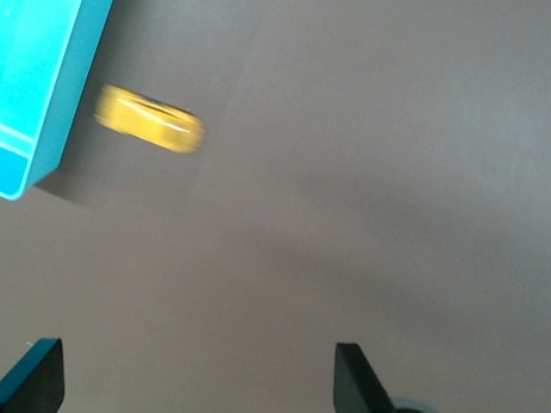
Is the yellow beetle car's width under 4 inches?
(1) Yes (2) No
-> 1
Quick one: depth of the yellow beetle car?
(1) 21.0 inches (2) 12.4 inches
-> 1
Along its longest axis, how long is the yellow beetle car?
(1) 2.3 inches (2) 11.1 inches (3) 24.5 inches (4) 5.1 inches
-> 4
